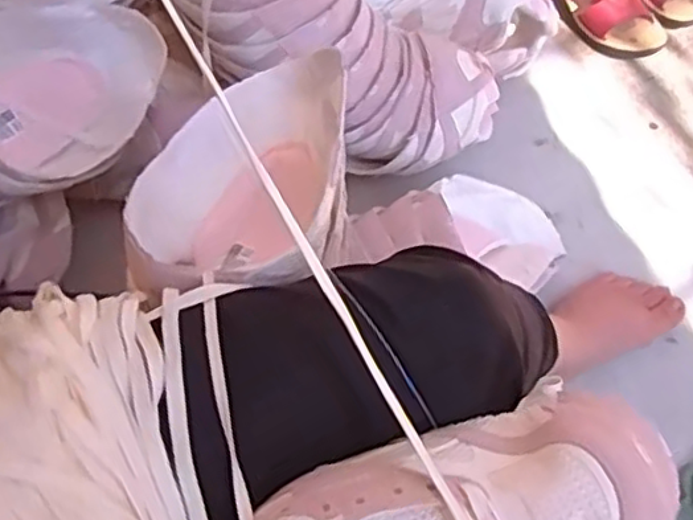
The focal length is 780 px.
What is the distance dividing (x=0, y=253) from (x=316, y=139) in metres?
0.349

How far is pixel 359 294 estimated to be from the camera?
42.3cm

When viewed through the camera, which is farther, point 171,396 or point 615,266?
point 615,266

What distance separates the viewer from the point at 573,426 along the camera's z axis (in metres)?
0.377

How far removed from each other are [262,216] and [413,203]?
21.9 centimetres

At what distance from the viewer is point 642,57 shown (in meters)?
0.916

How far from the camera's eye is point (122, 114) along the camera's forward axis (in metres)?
0.686

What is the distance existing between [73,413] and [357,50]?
1.483 feet

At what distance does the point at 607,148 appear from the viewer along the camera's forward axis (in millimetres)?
886

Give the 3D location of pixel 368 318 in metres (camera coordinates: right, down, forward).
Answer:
(0.012, 0.030, 0.413)

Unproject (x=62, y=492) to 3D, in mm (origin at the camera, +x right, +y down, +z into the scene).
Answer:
(-119, 97, 342)

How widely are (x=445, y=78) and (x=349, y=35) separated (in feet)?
0.362

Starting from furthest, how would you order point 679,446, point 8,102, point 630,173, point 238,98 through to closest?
1. point 630,173
2. point 679,446
3. point 8,102
4. point 238,98

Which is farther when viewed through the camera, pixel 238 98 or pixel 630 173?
pixel 630 173

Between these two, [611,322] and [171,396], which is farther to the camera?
[611,322]

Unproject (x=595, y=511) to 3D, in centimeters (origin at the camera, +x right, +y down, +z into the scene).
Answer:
(11.1, 11.1, 35.2)

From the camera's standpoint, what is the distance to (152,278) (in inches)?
18.27

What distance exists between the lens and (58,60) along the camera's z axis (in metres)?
0.686

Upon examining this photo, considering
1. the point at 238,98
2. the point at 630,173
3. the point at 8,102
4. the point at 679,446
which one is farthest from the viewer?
the point at 630,173

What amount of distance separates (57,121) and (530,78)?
0.524m

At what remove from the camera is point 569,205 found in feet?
2.831

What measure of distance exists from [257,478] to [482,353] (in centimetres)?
12.9

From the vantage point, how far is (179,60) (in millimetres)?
785
